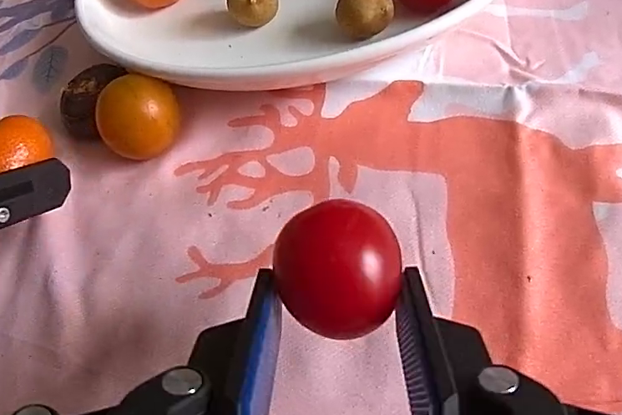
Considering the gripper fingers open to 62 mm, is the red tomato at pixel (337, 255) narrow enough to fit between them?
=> Yep.
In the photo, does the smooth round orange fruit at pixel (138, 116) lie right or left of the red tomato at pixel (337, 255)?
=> left
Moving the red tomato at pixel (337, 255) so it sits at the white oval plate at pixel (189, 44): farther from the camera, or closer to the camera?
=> farther
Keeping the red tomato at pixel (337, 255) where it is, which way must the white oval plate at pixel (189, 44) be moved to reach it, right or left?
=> right
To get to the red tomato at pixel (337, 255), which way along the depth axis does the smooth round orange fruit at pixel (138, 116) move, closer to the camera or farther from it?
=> closer
